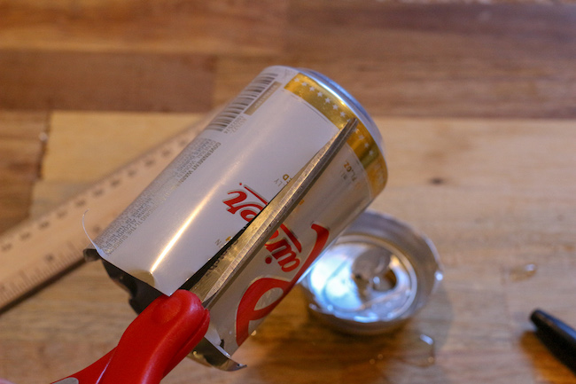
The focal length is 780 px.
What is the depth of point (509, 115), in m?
0.393
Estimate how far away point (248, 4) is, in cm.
43.6
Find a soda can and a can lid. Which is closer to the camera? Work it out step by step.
Soda can: at (243, 193), depth ≈ 26.0 cm
Can lid: at (372, 276), depth ≈ 33.5 cm
Comparison: 26.0 < 33.5
Closer: soda can
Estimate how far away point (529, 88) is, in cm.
40.3
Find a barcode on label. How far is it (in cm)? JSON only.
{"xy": [242, 102], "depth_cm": 28.2}
